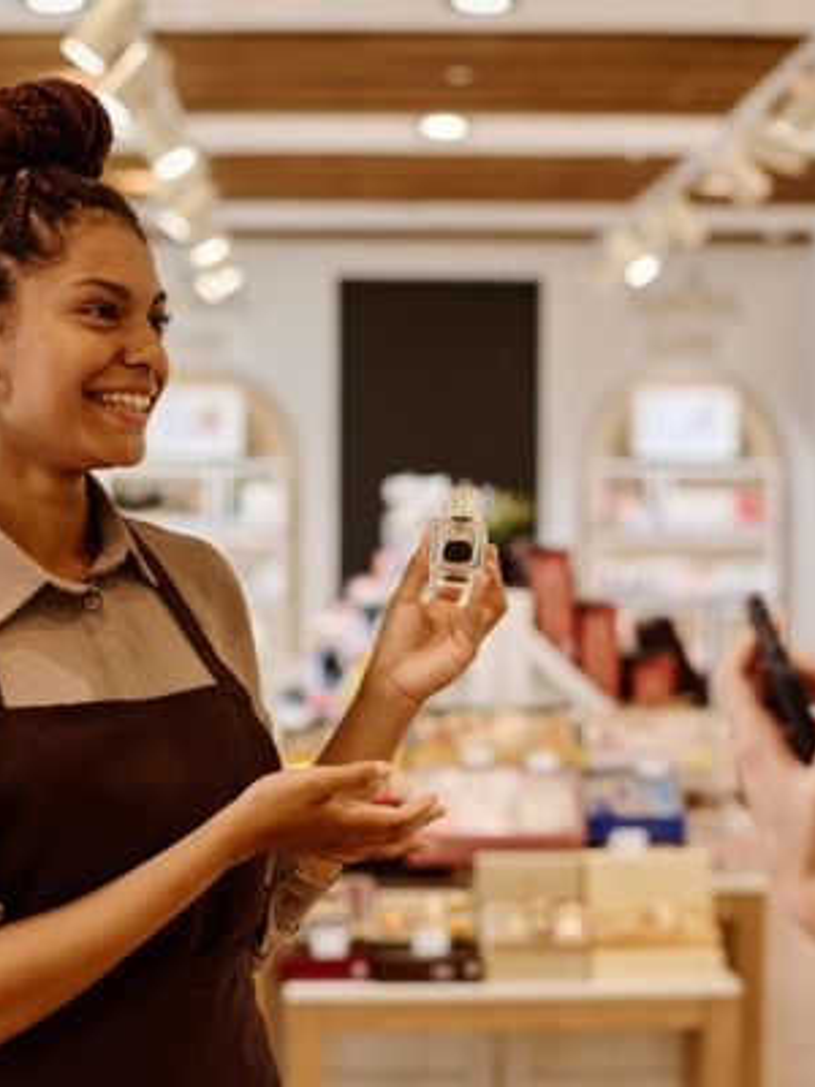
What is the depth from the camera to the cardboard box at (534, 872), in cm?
404.3
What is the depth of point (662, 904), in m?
4.047
